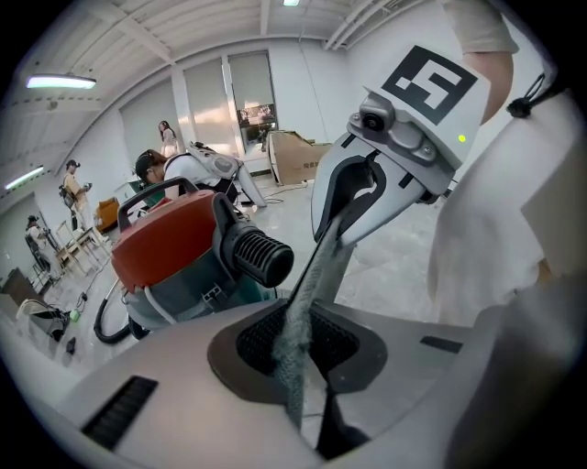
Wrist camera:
Prompt: Is it the surface at (261, 179) or the surface at (407, 273) that's closer to the camera?
Response: the surface at (407, 273)

Prompt: Camera distance of the surface at (250, 158)?
Response: about 247.9 cm

Prompt: Is the gap between the camera and the surface at (347, 279) smaller than 110 cm?
Response: yes

